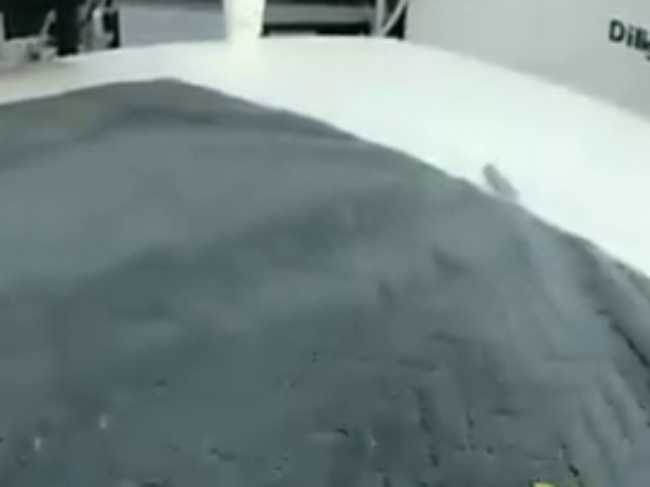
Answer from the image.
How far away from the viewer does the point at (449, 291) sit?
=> Estimated at 203 millimeters.
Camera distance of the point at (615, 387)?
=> Depth: 161 millimeters.
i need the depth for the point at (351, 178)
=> I'd estimate 292 millimeters.
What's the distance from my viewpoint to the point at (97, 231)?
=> I'd estimate 211 millimeters.
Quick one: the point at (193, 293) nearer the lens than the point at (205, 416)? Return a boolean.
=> False
